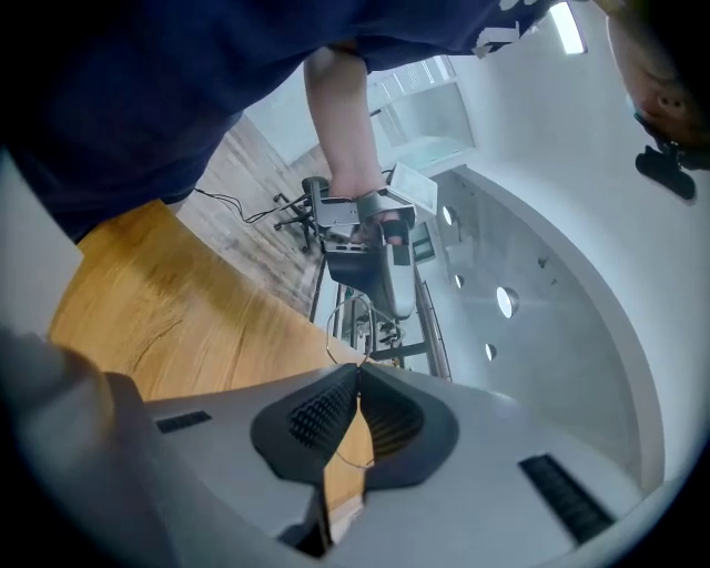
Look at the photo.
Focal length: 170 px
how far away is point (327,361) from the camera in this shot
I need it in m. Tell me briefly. 0.39 m.
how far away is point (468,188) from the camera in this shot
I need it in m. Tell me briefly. 3.85 m.
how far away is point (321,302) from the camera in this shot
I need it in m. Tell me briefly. 1.63 m.
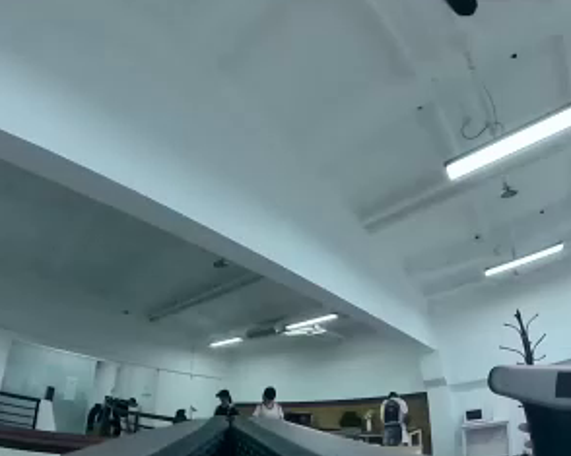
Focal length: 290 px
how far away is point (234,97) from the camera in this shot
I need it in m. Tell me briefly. 2.58 m.
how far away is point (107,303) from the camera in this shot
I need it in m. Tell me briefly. 5.60 m.
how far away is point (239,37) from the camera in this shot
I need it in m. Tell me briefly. 2.27 m.
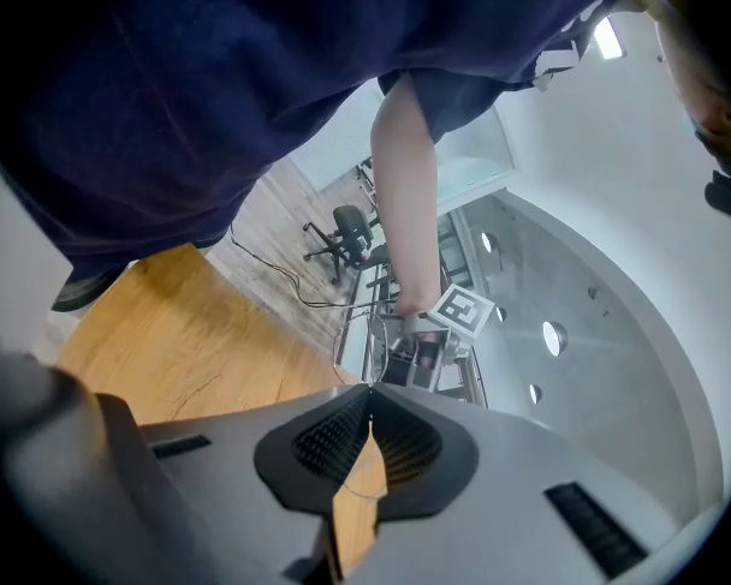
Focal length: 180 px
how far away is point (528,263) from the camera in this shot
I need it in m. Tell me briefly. 3.83 m.
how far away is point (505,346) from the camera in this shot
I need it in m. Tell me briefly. 4.80 m.
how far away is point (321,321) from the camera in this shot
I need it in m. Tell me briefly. 1.57 m.
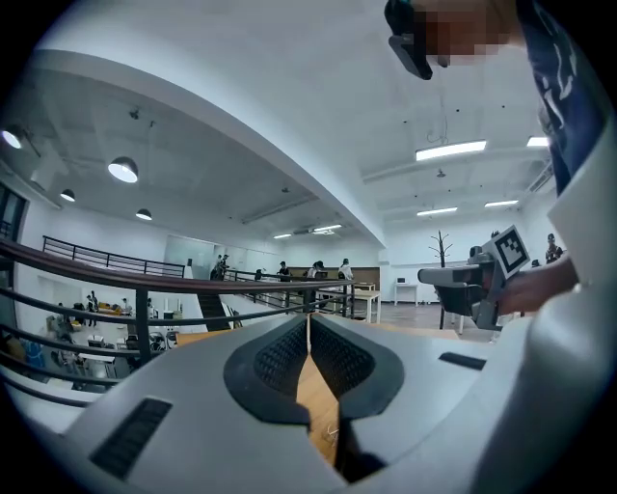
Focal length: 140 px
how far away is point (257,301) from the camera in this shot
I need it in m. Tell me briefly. 4.18 m.
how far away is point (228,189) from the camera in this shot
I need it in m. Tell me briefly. 4.02 m.
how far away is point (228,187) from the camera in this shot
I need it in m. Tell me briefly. 3.92 m.
